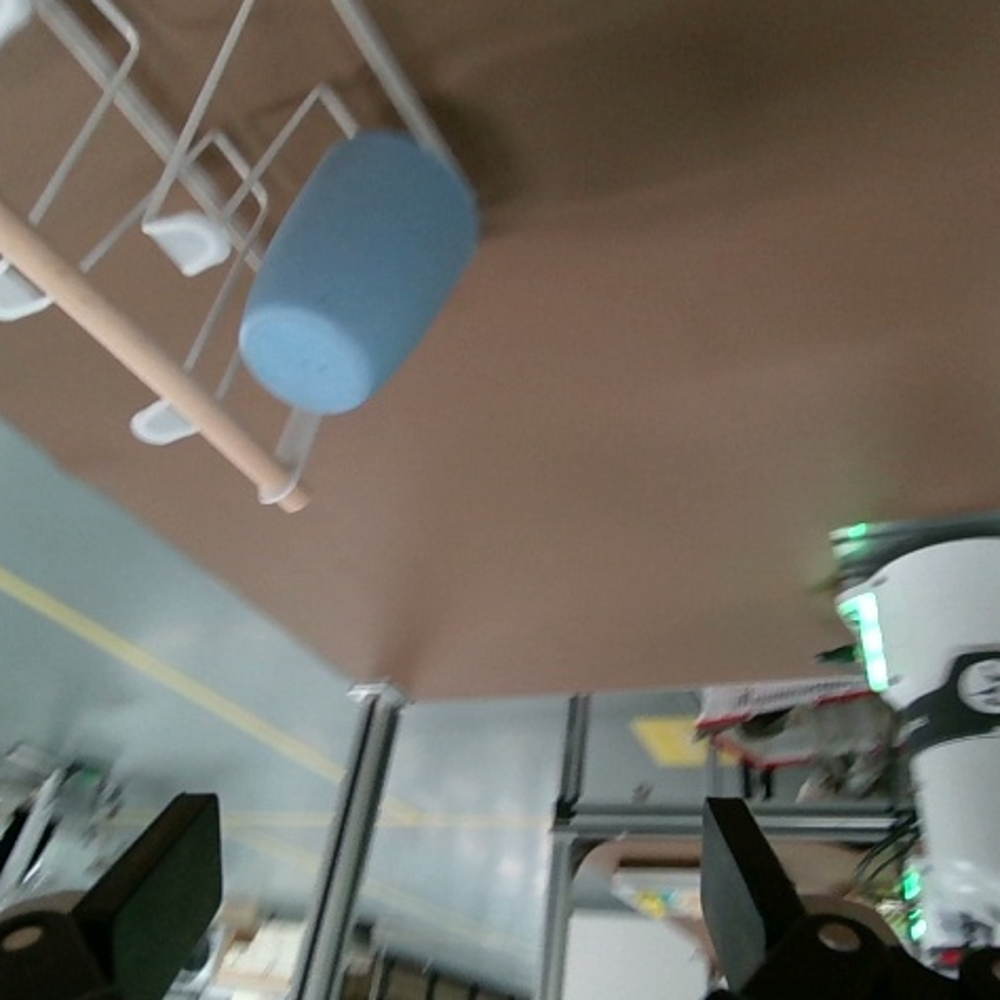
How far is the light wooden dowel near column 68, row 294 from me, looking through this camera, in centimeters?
Around 27 centimeters.
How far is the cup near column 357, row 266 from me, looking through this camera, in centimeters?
Around 30 centimeters.
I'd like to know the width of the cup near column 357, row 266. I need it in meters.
Around 0.07 meters.
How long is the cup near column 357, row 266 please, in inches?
Around 5 inches.
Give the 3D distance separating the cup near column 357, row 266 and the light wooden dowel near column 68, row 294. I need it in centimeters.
Around 10 centimeters.
